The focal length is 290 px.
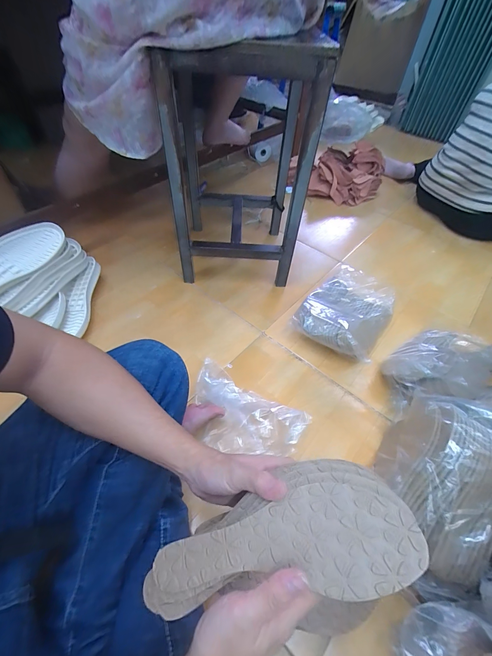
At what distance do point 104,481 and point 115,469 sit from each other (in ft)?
0.057

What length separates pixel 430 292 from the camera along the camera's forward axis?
0.852 meters

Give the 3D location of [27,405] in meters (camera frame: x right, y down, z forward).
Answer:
(-0.277, 0.099, 0.363)

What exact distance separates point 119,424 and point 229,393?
0.293 meters

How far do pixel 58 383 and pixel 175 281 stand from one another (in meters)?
0.571

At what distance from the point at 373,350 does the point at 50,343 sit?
655mm

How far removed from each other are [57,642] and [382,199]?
1.472m

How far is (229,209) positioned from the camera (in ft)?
3.025

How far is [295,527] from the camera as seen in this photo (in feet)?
0.819

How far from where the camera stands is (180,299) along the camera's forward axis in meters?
0.782

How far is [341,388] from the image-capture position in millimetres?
643

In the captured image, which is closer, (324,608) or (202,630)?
(202,630)

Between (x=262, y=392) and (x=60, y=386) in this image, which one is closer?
(x=60, y=386)

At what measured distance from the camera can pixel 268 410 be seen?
52.0 cm

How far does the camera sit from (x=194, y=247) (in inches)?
28.88

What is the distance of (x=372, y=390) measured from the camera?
2.109 feet

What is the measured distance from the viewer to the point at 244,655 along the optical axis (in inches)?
8.31

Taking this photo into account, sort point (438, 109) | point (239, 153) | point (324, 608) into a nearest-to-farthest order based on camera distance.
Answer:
point (324, 608), point (239, 153), point (438, 109)

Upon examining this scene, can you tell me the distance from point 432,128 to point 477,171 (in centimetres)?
122.6

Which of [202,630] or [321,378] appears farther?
[321,378]

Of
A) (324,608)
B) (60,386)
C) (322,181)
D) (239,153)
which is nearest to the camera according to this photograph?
(60,386)

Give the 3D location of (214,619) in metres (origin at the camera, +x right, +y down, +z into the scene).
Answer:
(-0.024, 0.224, 0.220)

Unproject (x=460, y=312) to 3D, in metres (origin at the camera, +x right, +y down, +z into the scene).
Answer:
(0.592, -0.042, 0.794)
